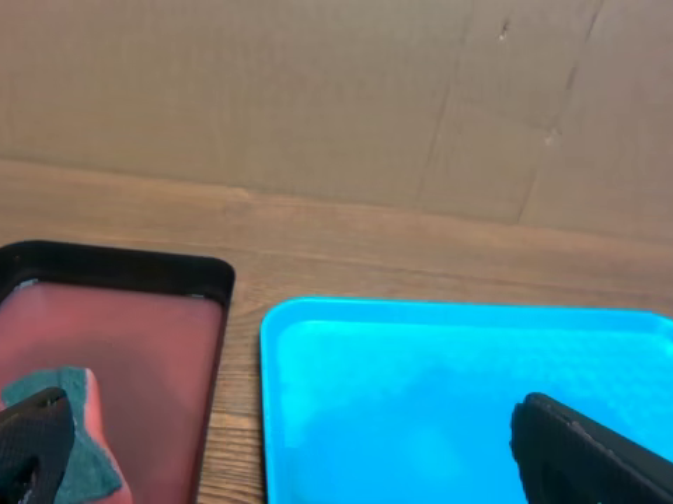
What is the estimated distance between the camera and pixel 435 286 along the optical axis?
469 millimetres

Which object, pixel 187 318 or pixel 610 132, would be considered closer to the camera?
pixel 187 318

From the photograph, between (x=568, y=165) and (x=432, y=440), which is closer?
(x=432, y=440)

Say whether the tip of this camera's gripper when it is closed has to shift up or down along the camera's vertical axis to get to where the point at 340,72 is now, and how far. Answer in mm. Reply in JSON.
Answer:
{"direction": "up", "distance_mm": 252}

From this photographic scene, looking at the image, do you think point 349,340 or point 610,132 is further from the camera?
point 610,132

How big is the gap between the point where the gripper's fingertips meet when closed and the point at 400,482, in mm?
205

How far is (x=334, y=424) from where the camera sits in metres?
0.294

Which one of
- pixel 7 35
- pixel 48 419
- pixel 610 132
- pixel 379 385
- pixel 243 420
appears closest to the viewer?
pixel 48 419

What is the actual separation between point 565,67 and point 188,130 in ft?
1.539

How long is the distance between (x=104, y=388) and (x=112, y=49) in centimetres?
42.9

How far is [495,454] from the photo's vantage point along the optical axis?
0.298 m

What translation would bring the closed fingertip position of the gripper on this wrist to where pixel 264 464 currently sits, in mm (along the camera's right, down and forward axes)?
(-33, 90, 167)

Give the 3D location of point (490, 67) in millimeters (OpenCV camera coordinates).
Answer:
(182, -221, 562)

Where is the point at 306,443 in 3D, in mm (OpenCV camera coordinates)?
(-19, 117, 277)

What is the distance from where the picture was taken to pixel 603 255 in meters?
0.605

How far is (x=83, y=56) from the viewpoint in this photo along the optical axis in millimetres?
526

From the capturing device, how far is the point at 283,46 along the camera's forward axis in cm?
53.6

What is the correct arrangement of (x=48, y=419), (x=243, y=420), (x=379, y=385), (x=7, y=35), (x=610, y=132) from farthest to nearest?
(x=610, y=132), (x=7, y=35), (x=379, y=385), (x=243, y=420), (x=48, y=419)

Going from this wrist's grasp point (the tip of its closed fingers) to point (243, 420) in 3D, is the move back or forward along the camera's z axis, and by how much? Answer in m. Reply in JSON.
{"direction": "forward", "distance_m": 0.190}

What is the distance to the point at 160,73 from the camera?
21.29 inches

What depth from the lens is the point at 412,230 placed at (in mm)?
579

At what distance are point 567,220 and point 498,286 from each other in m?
0.243

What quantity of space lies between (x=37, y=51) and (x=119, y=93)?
106 millimetres

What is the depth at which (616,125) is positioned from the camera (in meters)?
0.604

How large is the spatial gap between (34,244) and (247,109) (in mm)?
313

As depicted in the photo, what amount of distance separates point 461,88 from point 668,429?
16.01 inches

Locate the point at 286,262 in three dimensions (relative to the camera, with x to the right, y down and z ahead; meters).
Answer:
(-0.052, 0.011, 0.461)
